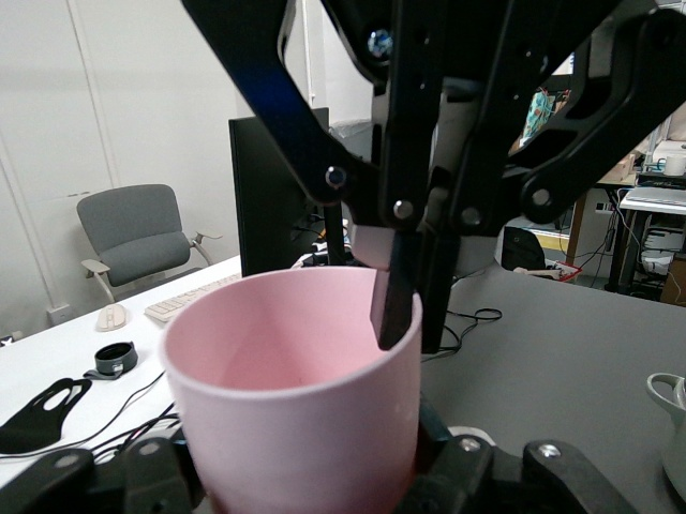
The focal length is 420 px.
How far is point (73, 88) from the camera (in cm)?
184.8
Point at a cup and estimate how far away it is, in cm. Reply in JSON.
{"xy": [298, 412], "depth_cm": 8.3}
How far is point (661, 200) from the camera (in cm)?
184.5
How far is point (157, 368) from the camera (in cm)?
83.1
